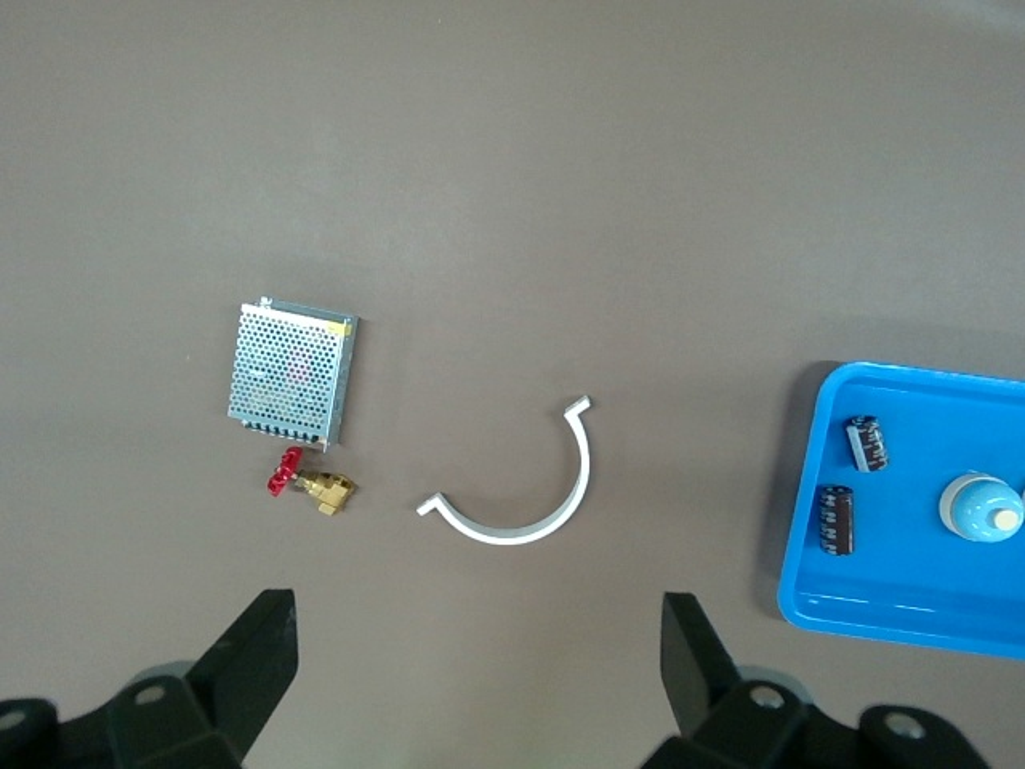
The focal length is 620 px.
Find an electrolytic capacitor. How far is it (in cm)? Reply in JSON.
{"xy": [835, 497], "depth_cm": 58.0}
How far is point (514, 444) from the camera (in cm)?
61.5
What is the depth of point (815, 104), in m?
0.556
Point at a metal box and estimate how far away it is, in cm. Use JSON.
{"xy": [293, 348], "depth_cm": 57.5}
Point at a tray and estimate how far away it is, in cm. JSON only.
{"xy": [923, 585], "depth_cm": 61.6}
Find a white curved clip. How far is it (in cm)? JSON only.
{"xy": [489, 535], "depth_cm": 60.9}
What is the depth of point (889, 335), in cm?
58.2
